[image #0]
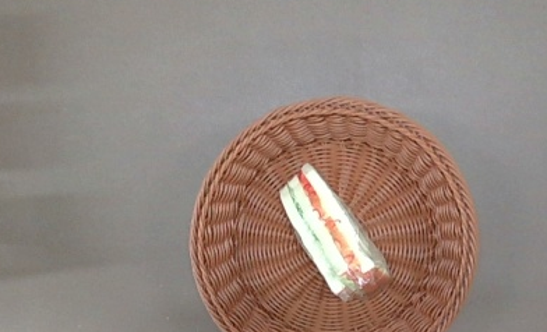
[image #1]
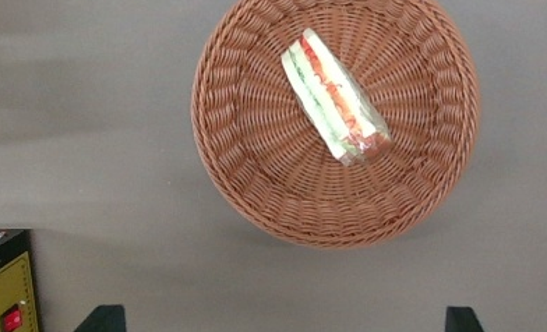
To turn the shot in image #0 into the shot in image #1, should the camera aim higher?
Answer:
no
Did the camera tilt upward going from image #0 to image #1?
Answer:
no
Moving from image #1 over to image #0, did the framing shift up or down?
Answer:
up
